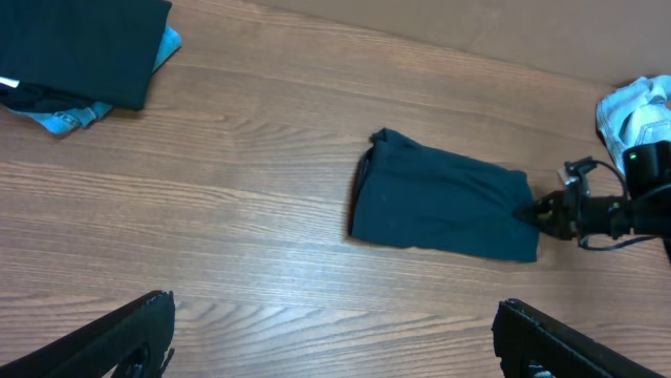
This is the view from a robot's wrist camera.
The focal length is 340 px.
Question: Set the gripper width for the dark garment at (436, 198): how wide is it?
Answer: Approximately 16.9 cm

